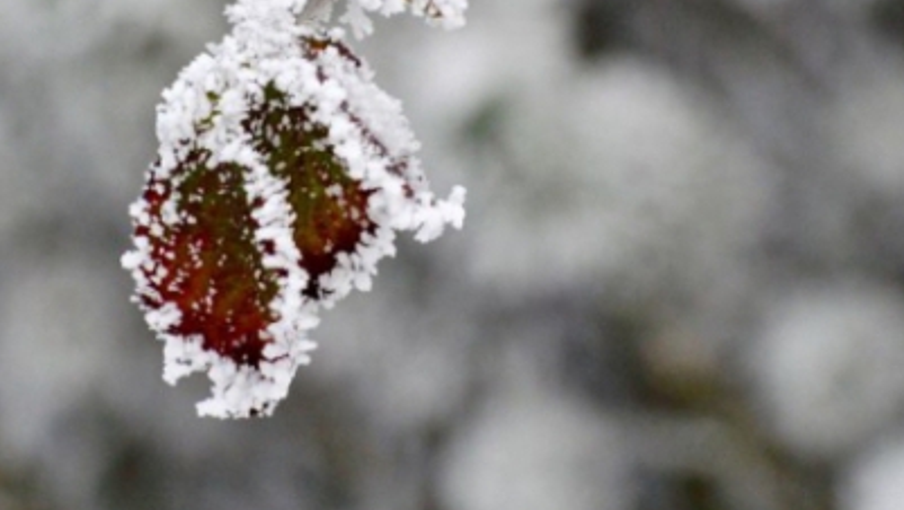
Input: the red leaf seen at (208, 260) how wide
Output: 1.4 centimetres
Input: what is distance of the red leaf seen at (208, 260) to the camera
Output: 25.1 centimetres
